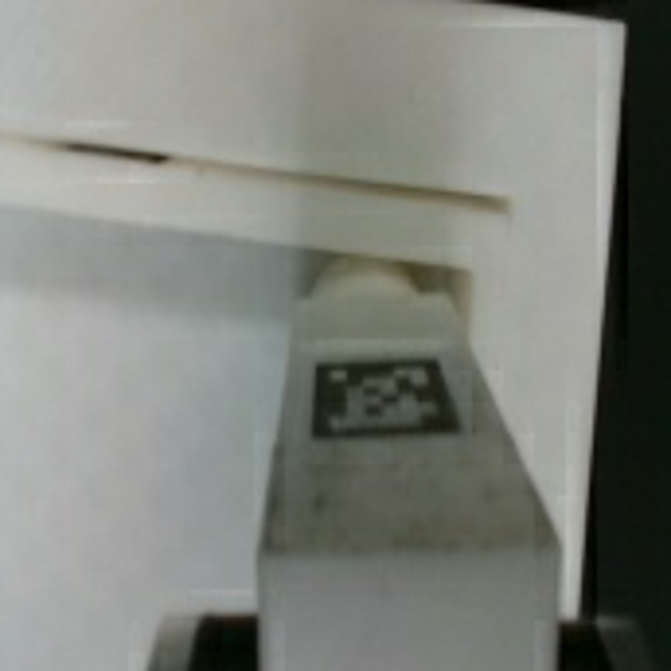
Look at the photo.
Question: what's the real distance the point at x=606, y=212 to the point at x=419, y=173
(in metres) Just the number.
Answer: 0.037

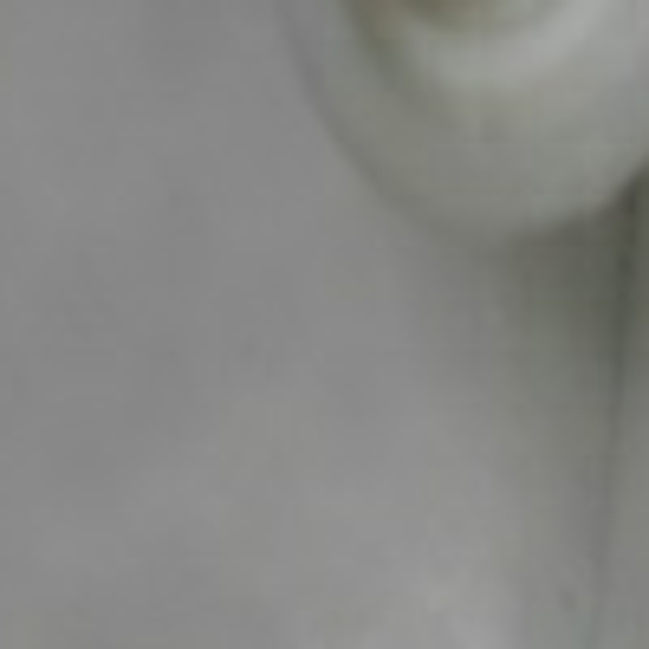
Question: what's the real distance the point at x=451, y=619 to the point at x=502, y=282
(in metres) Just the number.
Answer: 0.022

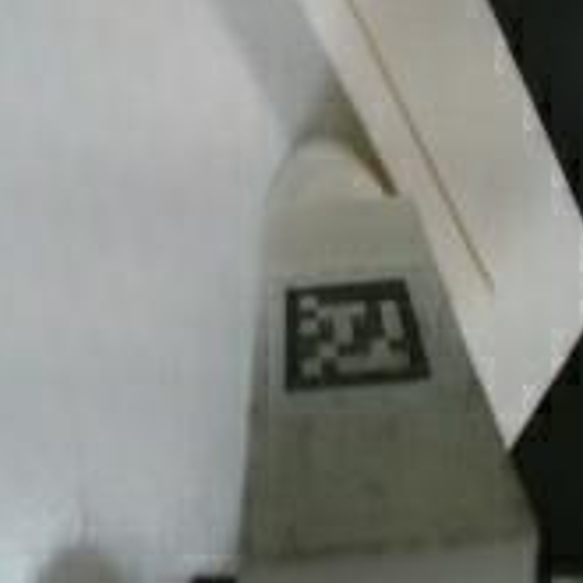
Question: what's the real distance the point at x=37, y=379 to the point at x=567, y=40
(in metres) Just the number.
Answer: 0.148

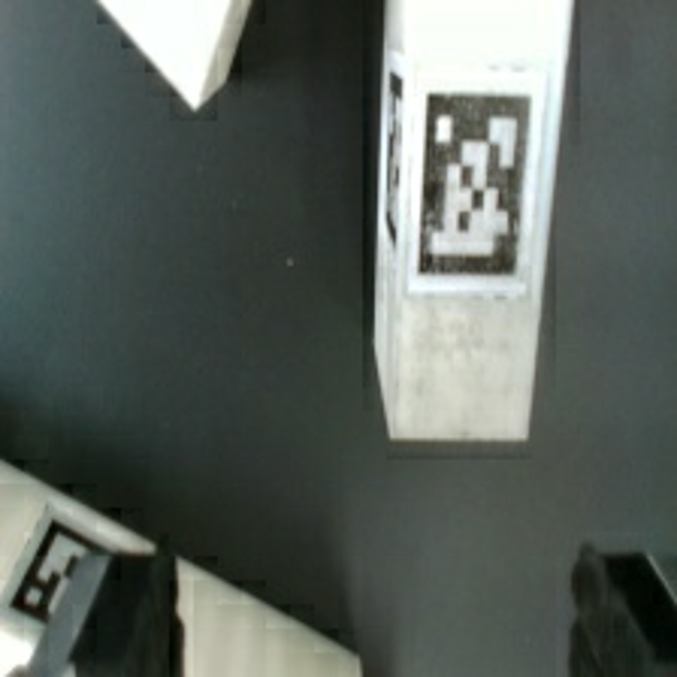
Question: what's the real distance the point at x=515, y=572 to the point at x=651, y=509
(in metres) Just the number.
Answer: 0.043

